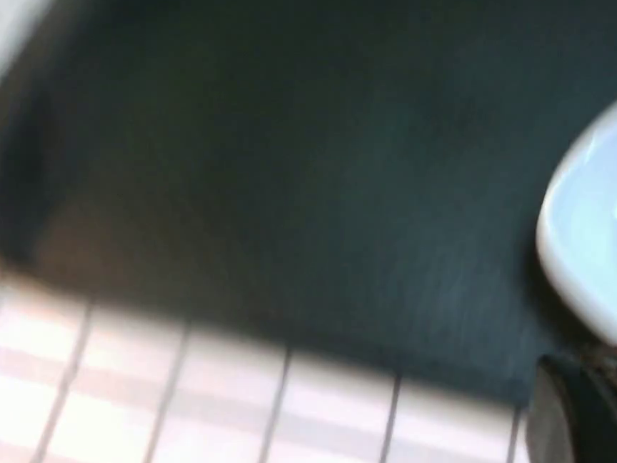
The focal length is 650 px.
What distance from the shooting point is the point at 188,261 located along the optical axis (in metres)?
0.317

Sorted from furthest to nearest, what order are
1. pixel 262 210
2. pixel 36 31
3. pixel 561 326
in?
pixel 36 31 → pixel 262 210 → pixel 561 326

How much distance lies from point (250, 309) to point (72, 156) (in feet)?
0.451

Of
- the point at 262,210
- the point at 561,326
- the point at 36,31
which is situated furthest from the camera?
the point at 36,31

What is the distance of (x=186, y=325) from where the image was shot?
0.303 metres

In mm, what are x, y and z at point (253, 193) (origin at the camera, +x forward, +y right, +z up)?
(328, -27, 19)

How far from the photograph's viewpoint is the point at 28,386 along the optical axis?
0.304 m

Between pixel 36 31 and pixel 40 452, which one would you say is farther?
pixel 36 31

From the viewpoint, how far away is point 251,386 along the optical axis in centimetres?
28.6

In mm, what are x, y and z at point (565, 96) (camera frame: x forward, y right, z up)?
(324, 131, 69)

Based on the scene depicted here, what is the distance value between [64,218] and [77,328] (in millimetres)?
62

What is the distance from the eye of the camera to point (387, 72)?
0.349 m

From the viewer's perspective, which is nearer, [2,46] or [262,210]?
[262,210]

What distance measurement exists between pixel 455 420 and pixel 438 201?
102 mm

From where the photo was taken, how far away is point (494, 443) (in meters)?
0.259

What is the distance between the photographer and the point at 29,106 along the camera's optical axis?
363mm

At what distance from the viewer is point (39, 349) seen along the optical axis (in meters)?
0.311

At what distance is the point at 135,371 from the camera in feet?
0.978

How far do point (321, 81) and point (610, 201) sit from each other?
6.29 inches

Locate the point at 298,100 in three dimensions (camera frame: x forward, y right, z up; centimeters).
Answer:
(35.0, -0.5, 7.1)

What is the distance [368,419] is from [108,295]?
13.8 cm

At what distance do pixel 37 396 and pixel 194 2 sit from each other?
0.239 meters

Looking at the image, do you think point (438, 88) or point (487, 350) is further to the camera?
point (438, 88)
